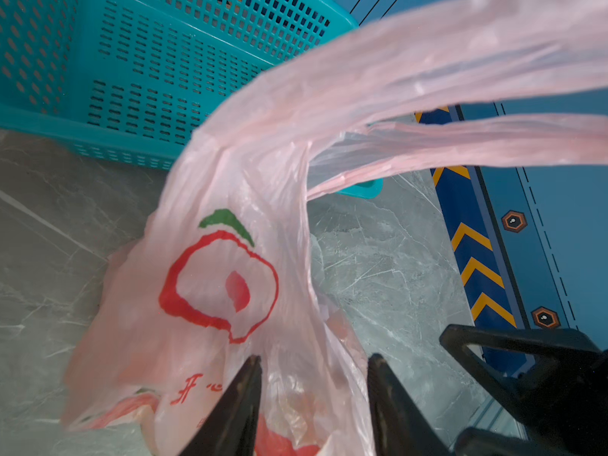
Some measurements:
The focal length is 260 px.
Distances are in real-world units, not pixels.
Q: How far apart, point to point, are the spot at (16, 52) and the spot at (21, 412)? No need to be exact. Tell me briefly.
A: About 10 inches apart.
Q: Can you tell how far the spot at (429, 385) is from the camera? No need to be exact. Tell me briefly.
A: The camera is 17 inches from the spot at (429, 385).
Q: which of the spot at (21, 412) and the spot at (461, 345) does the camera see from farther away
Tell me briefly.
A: the spot at (21, 412)
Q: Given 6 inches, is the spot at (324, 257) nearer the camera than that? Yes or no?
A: No
